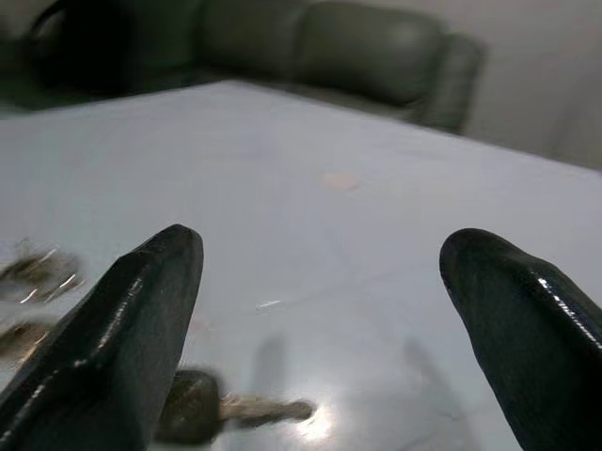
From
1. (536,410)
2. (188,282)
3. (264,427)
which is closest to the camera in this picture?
(536,410)

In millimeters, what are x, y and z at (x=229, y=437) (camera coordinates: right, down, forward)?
(-29, 97, 169)

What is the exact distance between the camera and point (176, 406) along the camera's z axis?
166 mm

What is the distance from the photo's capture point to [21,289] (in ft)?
0.74

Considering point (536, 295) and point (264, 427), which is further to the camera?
point (264, 427)

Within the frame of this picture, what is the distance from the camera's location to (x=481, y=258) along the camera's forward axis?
85 millimetres

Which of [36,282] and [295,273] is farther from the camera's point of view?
[295,273]

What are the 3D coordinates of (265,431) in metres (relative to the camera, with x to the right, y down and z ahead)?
(-0.014, 0.097, 0.174)

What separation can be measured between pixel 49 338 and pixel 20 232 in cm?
26.3

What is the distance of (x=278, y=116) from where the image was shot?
0.88 metres

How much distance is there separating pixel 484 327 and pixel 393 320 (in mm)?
181

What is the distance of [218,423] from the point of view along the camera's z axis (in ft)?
0.57

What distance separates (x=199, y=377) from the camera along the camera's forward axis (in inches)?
7.08

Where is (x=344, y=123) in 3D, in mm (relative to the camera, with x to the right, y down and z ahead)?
(115, -226, 905)

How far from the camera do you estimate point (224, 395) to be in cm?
18.6

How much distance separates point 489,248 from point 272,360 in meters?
0.16

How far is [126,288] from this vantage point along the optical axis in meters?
0.07

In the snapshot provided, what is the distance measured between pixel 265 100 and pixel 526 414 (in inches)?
36.67

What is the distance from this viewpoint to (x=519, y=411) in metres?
0.07

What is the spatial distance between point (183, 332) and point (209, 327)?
0.15m

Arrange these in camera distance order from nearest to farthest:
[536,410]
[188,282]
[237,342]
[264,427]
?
[536,410] < [188,282] < [264,427] < [237,342]

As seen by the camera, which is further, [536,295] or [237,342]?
[237,342]

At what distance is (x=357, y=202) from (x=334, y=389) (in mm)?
242
